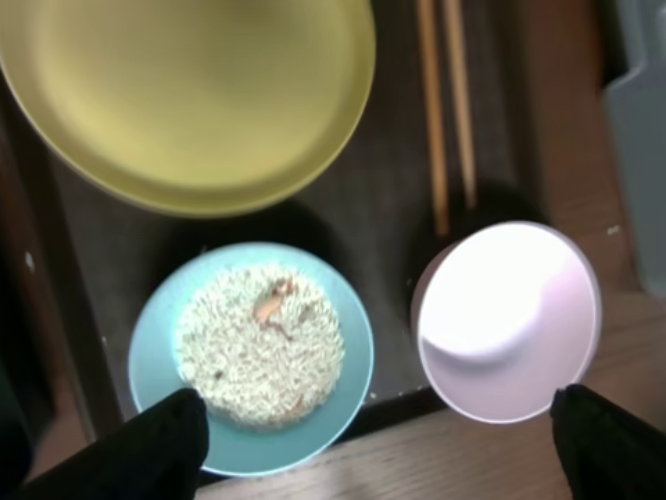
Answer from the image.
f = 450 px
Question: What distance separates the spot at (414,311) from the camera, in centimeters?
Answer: 26.3

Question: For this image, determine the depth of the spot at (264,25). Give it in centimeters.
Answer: 26.2

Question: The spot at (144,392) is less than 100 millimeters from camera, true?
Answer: Nope

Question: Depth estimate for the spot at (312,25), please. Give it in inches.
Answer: 10.4

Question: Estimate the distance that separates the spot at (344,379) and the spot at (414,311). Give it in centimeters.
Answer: 5.6

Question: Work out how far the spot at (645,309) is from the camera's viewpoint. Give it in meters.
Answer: 0.326

